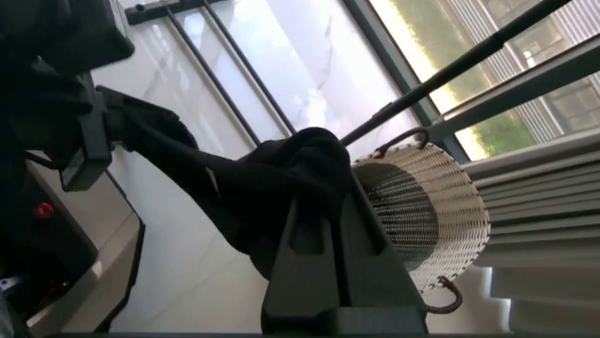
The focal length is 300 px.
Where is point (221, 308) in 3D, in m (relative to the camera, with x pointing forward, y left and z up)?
(0.880, 0.231, -0.403)

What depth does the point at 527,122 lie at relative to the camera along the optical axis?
1.141 m

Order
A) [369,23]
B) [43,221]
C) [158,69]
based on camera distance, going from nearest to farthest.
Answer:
[43,221] → [158,69] → [369,23]

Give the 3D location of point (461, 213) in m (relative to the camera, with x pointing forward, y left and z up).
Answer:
(0.855, -0.453, -0.123)

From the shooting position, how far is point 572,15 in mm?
965

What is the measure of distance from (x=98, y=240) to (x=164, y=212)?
0.296m

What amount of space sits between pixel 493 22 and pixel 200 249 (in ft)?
4.237

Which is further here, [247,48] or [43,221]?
[247,48]

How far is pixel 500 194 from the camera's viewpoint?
109.1 cm

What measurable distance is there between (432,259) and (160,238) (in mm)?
761

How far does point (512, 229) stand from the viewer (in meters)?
1.102

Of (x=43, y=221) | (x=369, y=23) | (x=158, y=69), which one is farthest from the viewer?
(x=369, y=23)

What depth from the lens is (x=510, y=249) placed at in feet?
3.768

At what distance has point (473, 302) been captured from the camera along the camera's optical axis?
131.5 centimetres

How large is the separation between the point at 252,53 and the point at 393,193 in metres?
0.722

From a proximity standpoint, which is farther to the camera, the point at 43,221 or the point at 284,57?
the point at 284,57

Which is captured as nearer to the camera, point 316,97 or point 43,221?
point 43,221

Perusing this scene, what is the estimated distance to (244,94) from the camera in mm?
1088

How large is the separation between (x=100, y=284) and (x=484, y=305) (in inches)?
57.94

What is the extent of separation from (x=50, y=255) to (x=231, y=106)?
0.647 meters

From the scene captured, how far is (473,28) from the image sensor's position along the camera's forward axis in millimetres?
1165

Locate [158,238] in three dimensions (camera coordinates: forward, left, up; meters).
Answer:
(0.856, 0.403, -0.193)

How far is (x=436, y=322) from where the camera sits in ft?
3.938
